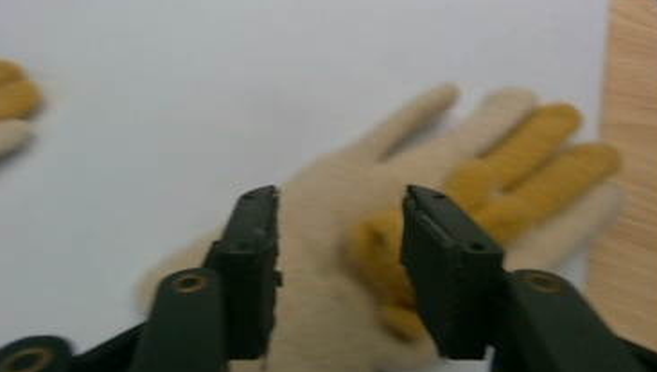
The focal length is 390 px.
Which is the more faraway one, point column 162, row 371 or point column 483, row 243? point column 483, row 243
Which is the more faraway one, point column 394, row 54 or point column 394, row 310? point column 394, row 54
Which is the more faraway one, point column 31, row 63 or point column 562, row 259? point column 31, row 63
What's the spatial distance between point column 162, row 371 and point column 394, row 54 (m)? ~0.210 meters
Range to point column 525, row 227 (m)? ~0.162 meters
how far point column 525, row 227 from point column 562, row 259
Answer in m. ~0.025 meters
